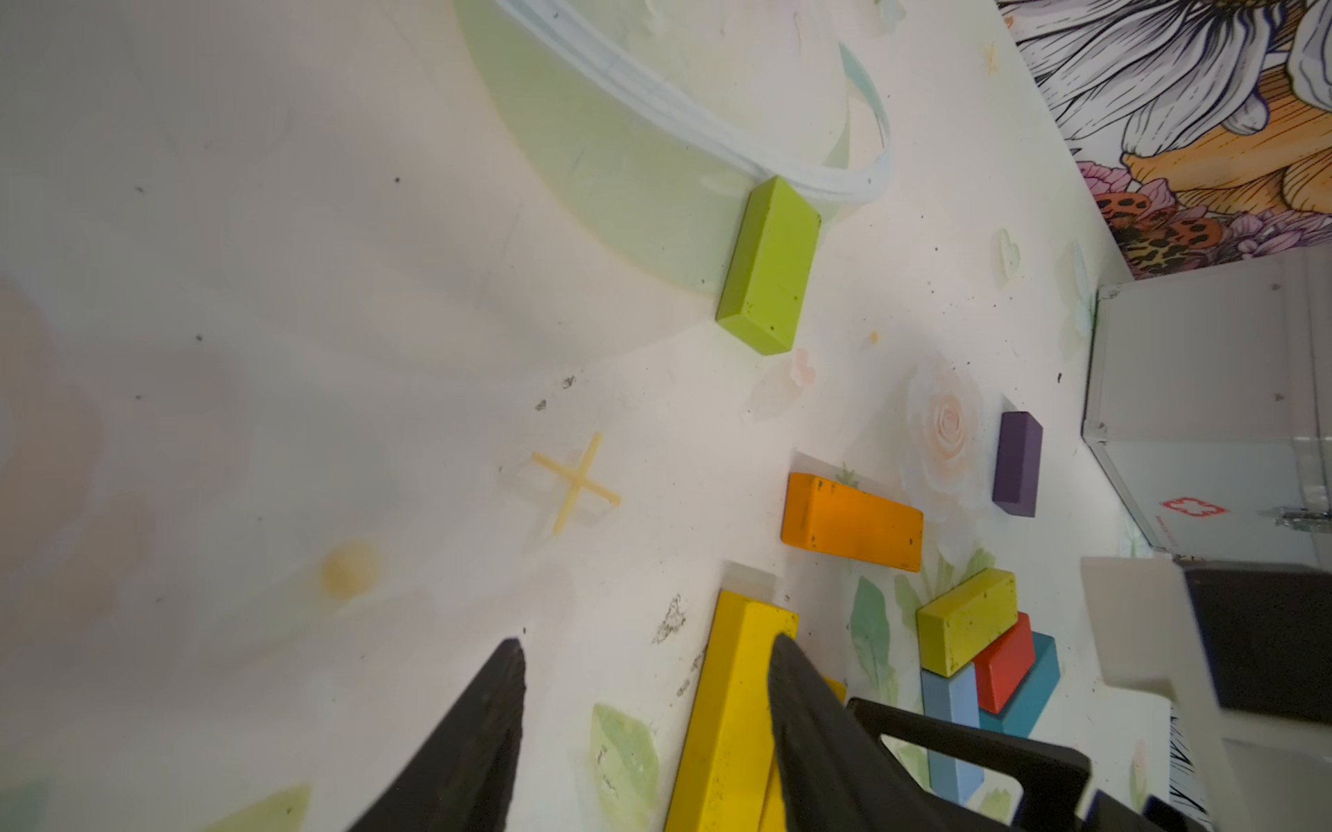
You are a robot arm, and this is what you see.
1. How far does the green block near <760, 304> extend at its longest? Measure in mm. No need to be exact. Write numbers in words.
Sixty-four millimetres
